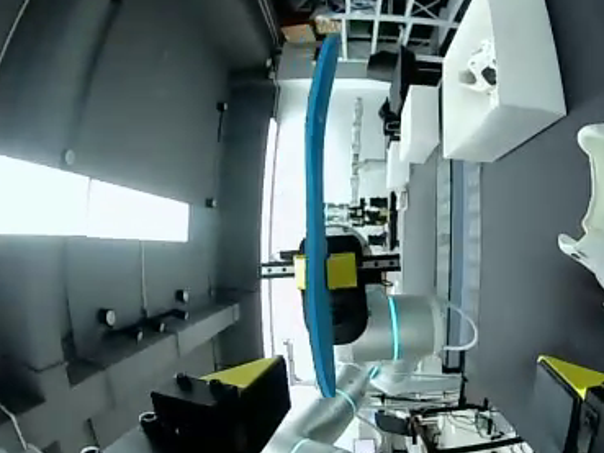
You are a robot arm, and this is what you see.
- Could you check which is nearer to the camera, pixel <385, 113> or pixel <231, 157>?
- pixel <385, 113>
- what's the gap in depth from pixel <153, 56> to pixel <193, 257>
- 1.46 m
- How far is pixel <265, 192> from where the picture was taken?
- 5.20 m
